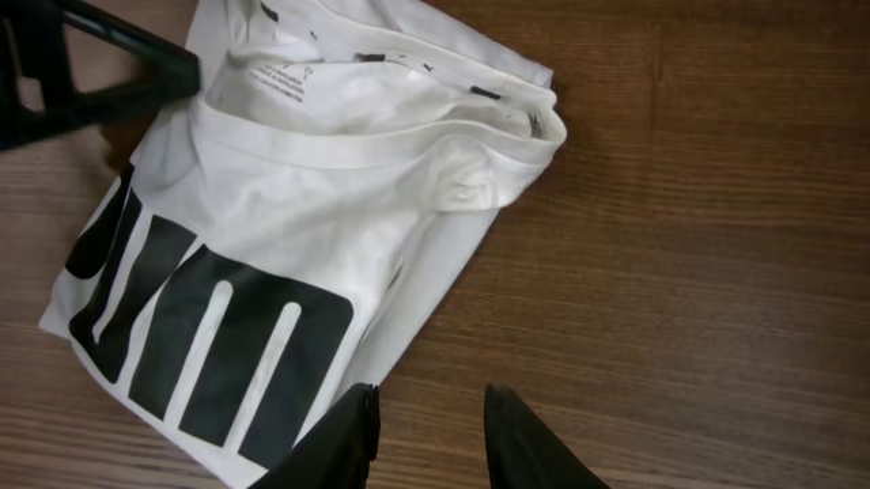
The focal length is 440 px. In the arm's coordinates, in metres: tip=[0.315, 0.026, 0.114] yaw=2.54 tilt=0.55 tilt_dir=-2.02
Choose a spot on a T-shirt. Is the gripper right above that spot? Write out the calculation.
T-shirt: pixel (286, 230)
Spot straight below the gripper: (454, 342)
Gap right in the image ≈ -0.078 m
Gap up in the image ≈ 0.052 m
Image right, in the arm's axes = (cos(yaw), sin(yaw)) = (cos(2.54), sin(2.54)) = (-0.824, 0.566)
Image up, in the arm's axes = (-sin(yaw), cos(yaw)) = (-0.566, -0.824)
Move = gap right · image right + gap up · image up = -0.078 · (-0.824, 0.566) + 0.052 · (-0.566, -0.824) = (0.035, -0.087) m
Target = tip + move = (0.315, 0.026) + (0.035, -0.087) = (0.350, -0.061) m
Distance to move = √(0.035² + (-0.087)²) = 0.094 m
Lined up (within 0.02 m)? 0.094 ≥ 0.02, so no
